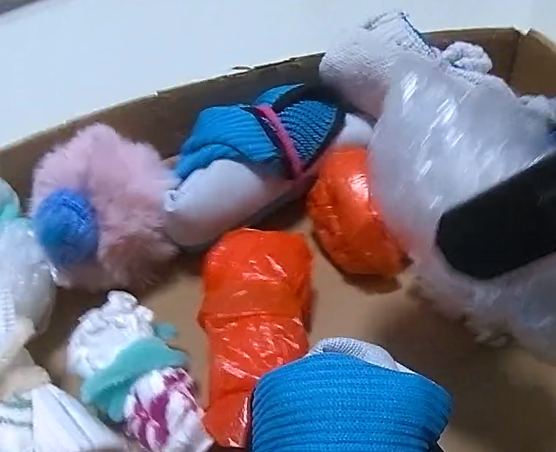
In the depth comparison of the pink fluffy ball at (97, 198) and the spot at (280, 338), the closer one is the spot at (280, 338).
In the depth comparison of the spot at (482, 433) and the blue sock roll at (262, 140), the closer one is the spot at (482, 433).
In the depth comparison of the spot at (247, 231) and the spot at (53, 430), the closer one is the spot at (53, 430).
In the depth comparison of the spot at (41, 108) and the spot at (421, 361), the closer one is the spot at (421, 361).
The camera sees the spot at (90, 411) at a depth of 0.172m.
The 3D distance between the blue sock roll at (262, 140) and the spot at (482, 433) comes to 0.132m.
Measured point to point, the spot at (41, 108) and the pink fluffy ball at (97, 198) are 0.140m apart.
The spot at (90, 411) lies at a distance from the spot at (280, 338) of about 0.068m.
